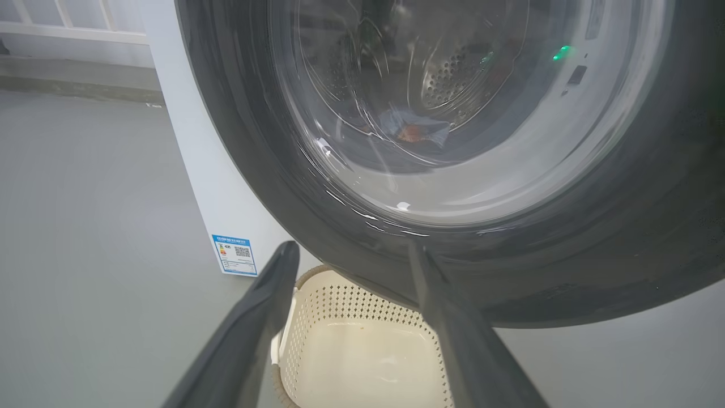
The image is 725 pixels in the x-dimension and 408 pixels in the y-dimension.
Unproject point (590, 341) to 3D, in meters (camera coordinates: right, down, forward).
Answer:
(0.460, 0.291, 0.543)

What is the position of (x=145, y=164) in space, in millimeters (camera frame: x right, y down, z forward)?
(-637, -98, 797)

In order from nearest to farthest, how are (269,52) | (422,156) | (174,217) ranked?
(269,52) → (422,156) → (174,217)

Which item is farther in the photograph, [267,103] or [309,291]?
[309,291]

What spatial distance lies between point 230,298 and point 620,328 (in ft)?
2.667

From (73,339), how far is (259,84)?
0.540 m

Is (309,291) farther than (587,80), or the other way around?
(309,291)

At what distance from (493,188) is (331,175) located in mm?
234

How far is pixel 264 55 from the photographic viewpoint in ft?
0.943

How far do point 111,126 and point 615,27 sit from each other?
130.3 cm

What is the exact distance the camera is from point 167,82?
320 millimetres

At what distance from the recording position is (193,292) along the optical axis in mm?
536

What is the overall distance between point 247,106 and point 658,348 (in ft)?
2.898

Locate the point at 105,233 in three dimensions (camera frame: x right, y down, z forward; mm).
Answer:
(-582, 79, 608)

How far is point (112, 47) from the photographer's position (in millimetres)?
1020

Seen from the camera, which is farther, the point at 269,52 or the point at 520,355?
the point at 520,355

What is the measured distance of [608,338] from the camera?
55.2cm

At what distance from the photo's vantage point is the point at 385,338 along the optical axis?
1.699 ft

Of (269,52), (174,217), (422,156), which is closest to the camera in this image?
(269,52)

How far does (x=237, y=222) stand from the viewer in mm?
455

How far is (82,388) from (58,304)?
18.6 cm

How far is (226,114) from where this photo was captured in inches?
12.01

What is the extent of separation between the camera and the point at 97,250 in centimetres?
57.1
